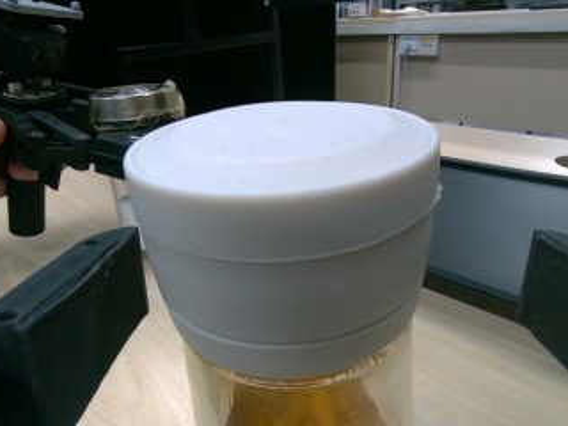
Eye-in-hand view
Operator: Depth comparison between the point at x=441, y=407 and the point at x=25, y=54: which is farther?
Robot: the point at x=25, y=54
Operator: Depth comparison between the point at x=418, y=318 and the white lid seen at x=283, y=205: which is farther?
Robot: the point at x=418, y=318
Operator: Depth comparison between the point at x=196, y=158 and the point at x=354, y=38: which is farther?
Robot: the point at x=354, y=38
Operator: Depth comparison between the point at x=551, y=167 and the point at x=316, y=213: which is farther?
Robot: the point at x=551, y=167
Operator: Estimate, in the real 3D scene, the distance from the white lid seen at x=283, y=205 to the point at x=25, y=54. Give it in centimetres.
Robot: approximately 31.1 centimetres
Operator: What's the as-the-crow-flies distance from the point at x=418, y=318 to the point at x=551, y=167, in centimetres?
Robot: approximately 30.4 centimetres
